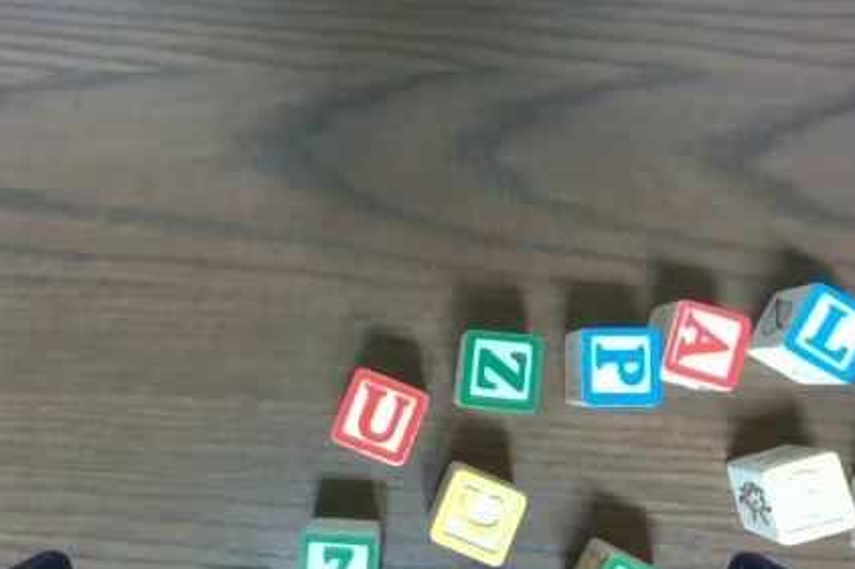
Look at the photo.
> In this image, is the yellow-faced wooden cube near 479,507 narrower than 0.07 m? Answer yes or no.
Yes.
